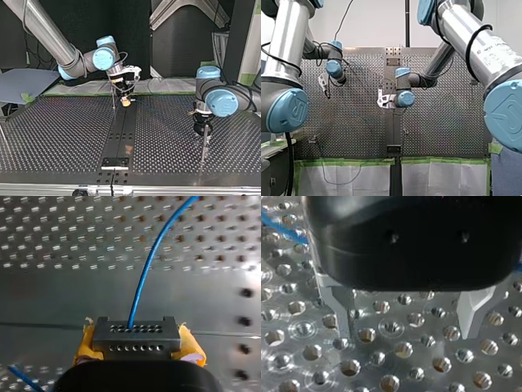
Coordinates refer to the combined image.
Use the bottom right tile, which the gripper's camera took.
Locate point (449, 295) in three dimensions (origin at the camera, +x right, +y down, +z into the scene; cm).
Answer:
(3.3, 0.1, 18.4)

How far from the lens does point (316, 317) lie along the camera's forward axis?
6.49 inches

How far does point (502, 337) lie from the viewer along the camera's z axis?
0.558 ft

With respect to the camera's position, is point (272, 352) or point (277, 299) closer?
point (272, 352)

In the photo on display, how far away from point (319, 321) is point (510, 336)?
0.102 m

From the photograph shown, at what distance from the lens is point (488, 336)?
170mm

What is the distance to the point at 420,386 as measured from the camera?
0.147 meters

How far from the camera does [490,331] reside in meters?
0.172

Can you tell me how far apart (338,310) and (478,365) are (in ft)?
0.243

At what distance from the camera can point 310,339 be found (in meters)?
0.156

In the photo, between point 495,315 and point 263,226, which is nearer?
point 495,315

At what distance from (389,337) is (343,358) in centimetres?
2.6

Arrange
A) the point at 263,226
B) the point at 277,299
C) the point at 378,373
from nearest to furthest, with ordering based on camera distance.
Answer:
the point at 378,373 < the point at 277,299 < the point at 263,226

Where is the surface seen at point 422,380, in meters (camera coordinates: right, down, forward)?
(0.015, 0.041, 0.149)

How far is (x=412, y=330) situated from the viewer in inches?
6.54

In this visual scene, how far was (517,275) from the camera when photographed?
0.202 meters

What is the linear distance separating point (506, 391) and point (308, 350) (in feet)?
0.318
